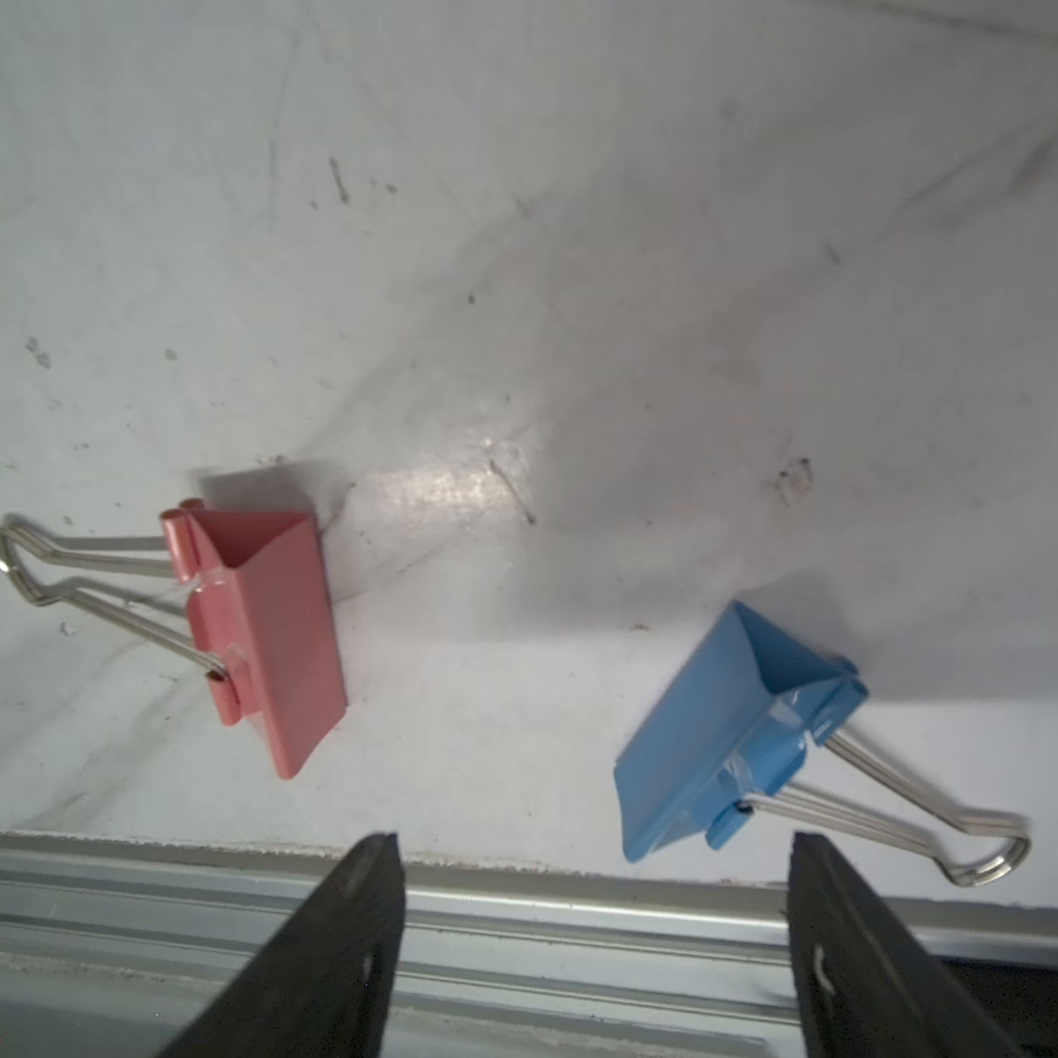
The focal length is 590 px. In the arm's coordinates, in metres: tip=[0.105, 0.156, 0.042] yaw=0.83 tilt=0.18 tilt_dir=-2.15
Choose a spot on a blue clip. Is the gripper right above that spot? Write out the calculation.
Blue clip: at (723, 733)
Going straight down, the gripper lands at: (626, 721)
Error right in the image: about 0.018 m
Error up in the image: about 0.013 m (measured in the arm's xy plane; from this camera angle, the point appears below the landing spot)
Image right, in the arm's axes = (cos(yaw), sin(yaw)) = (cos(0.83), sin(0.83)) = (0.675, 0.738)
Image up, in the arm's axes = (-sin(yaw), cos(yaw)) = (-0.738, 0.675)
Move = error right * image right + error up * image up = 0.018 * (0.675, 0.738) + 0.013 * (-0.738, 0.675) = (0.003, 0.022) m
New position = tip + move = (0.105, 0.156) + (0.003, 0.022) = (0.108, 0.178) m
Distance to move = sqrt(0.003^2 + 0.022^2) = 0.022 m
Lined up (within 0.02 m)? 0.022 >= 0.02, so no
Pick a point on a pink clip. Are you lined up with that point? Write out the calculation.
Pink clip: at (264, 622)
Going straight down, the gripper lands at: (626, 721)
Error right in the image: about -0.065 m
Error up in the image: about 0.025 m
Image right, in the arm's axes = (cos(yaw), sin(yaw)) = (cos(0.83), sin(0.83)) = (0.675, 0.738)
Image up, in the arm's axes = (-sin(yaw), cos(yaw)) = (-0.738, 0.675)
Move = error right * image right + error up * image up = -0.065 * (0.675, 0.738) + 0.025 * (-0.738, 0.675) = (-0.062, -0.031) m
New position = tip + move = (0.105, 0.156) + (-0.062, -0.031) = (0.043, 0.125) m
Distance to move = sqrt((-0.062)^2 + (-0.031)^2) = 0.069 m
Lined up (within 0.02 m)? 0.069 >= 0.02, so no
